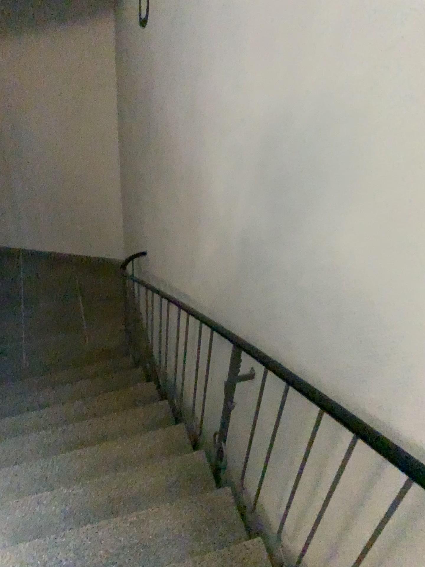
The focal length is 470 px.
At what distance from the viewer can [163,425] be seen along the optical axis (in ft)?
9.61

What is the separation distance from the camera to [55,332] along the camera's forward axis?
4.81 meters

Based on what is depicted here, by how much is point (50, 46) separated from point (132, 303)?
251 cm

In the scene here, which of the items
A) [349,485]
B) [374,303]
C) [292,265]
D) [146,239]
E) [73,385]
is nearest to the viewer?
[374,303]

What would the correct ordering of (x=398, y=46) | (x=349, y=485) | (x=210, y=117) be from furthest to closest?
1. (x=210, y=117)
2. (x=349, y=485)
3. (x=398, y=46)

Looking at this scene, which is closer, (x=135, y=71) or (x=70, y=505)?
(x=70, y=505)

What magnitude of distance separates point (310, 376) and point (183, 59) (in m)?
1.75

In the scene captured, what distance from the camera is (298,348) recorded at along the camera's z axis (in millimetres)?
1592

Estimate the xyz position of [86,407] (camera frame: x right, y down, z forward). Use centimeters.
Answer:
(-86, 90, 325)

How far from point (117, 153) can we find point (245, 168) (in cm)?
348

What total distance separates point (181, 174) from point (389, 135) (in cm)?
181

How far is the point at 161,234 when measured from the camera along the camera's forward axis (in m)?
3.44

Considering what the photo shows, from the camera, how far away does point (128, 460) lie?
253cm

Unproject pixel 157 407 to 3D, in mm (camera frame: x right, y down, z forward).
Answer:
(-371, 886, 3211)

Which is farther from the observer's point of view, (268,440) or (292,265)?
(268,440)

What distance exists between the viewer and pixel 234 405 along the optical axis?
2.29 m

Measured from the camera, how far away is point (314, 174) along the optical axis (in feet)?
4.46

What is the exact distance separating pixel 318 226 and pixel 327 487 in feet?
2.76

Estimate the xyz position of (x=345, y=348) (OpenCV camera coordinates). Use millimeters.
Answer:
(372, 196, 1312)

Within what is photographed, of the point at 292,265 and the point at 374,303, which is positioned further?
the point at 292,265

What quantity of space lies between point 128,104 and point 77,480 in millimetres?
3270

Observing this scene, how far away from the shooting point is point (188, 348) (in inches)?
121

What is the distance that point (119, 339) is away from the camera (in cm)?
459
